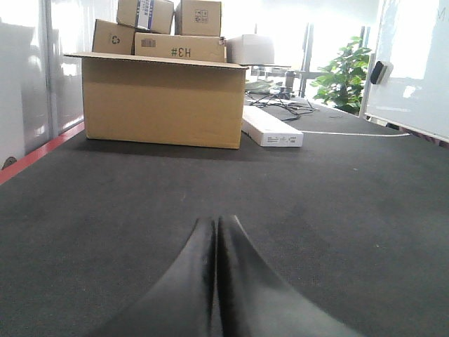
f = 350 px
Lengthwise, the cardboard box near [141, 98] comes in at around 43 centimeters.
